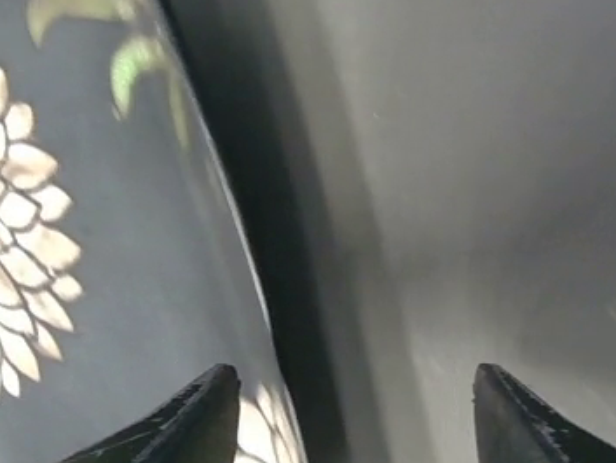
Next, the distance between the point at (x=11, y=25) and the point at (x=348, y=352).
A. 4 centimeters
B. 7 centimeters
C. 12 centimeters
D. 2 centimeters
C
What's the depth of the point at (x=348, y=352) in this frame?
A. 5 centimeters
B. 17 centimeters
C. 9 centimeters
B
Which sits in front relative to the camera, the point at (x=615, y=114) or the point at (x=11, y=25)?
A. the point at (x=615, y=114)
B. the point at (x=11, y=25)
A
